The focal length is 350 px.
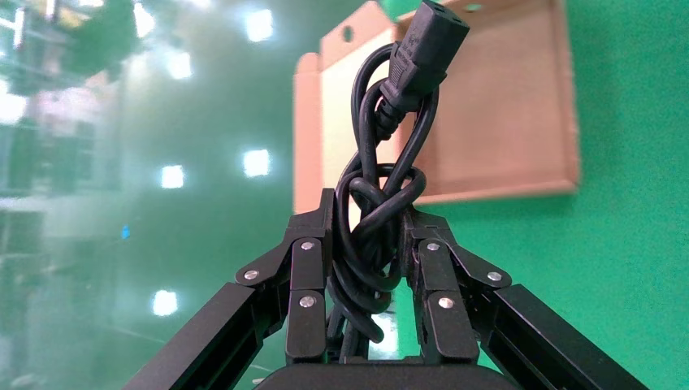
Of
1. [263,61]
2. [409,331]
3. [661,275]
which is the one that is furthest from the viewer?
[263,61]

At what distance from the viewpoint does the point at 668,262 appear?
1.098 feet

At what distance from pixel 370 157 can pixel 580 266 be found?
1.106 feet

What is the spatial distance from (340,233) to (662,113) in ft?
1.263

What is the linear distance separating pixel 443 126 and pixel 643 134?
20.4 centimetres

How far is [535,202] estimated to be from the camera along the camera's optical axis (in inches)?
15.66

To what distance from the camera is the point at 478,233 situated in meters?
0.428

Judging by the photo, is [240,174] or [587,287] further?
[240,174]

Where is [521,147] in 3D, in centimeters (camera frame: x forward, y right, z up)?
(40.6, 20.3, 6.0)

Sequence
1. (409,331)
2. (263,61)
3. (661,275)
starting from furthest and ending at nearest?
(263,61), (409,331), (661,275)

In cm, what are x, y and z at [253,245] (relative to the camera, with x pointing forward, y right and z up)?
(65.9, -17.0, -8.7)

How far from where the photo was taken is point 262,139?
67.6 centimetres

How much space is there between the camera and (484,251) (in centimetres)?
42.3

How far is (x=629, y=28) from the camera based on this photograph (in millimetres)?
365

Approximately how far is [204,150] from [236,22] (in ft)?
0.932

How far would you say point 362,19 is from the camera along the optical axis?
1.619ft

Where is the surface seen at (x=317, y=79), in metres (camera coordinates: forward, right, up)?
(0.579, -0.046, 0.197)

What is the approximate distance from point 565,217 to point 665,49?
188 millimetres

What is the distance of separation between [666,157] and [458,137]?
203 millimetres

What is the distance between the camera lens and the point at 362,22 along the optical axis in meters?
0.494

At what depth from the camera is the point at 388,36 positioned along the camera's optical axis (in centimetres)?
46.2

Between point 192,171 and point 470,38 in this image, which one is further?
point 192,171

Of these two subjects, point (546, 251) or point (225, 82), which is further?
point (225, 82)
